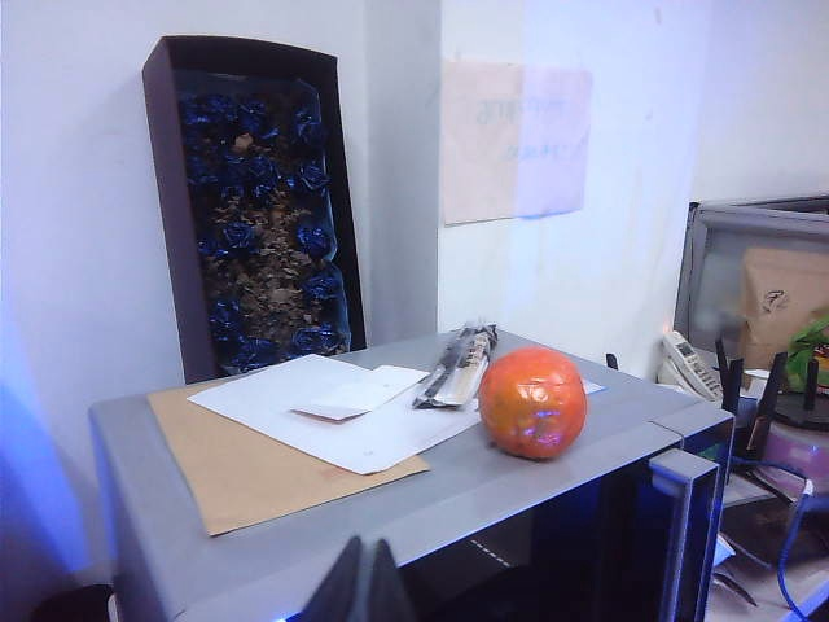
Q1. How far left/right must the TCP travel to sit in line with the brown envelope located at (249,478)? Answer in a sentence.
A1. With respect to the gripper tips, the lateral displacement of the brown envelope located at (249,478) is 4.2 inches to the left.

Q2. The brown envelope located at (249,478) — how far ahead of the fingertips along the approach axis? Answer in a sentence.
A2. Looking down the gripper's axis, the fingertips are behind the brown envelope located at (249,478) by 8.5 inches.

